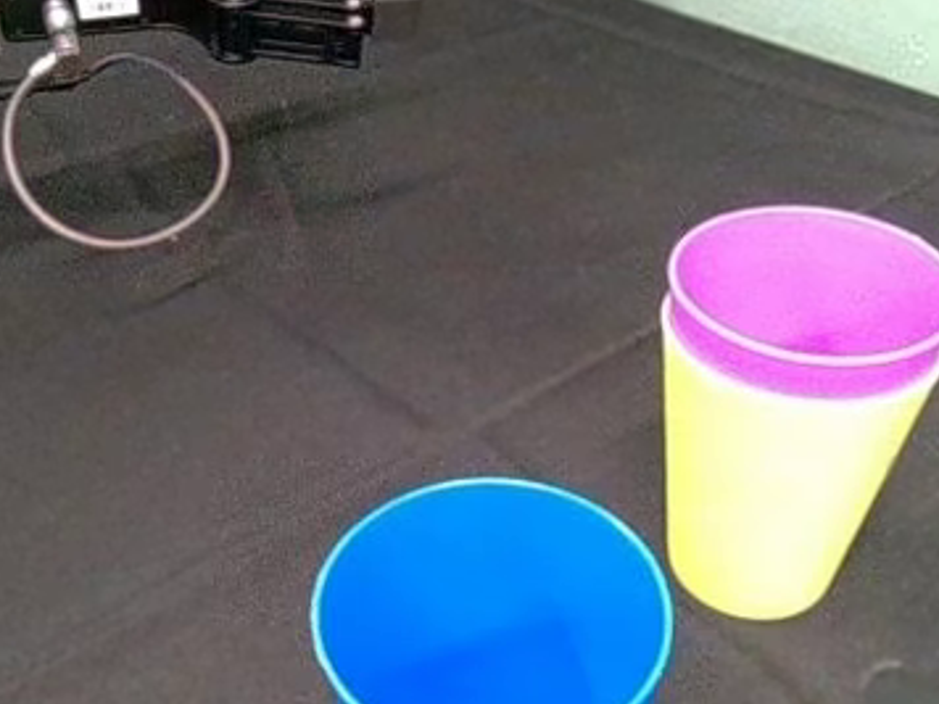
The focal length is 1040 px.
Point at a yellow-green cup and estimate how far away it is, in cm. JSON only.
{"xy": [774, 502], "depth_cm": 24.5}
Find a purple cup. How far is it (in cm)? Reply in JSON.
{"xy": [816, 296], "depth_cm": 26.5}
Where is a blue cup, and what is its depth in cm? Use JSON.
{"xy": [491, 681], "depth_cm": 24.0}
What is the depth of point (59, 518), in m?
0.327
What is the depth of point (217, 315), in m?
0.409
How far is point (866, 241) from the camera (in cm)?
25.0
